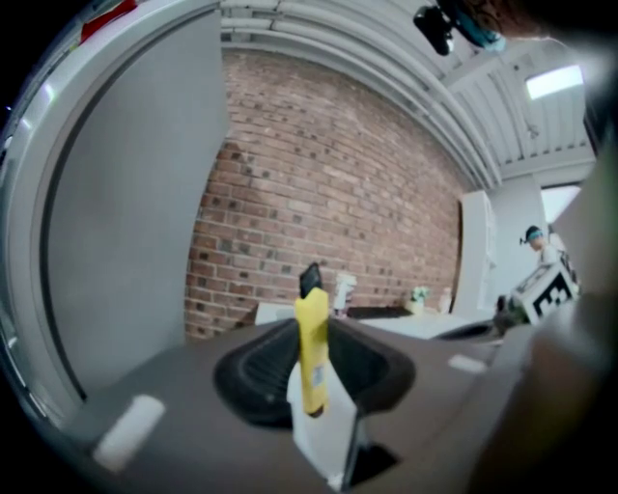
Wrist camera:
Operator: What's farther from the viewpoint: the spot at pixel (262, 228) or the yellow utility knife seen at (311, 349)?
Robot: the spot at pixel (262, 228)
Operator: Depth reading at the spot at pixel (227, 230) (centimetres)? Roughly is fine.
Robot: 56 centimetres
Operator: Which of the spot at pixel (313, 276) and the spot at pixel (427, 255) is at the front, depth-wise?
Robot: the spot at pixel (313, 276)
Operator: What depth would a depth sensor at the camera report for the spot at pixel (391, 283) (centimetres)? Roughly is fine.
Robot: 82 centimetres
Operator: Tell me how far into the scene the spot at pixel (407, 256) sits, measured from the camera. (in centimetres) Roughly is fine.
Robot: 86 centimetres
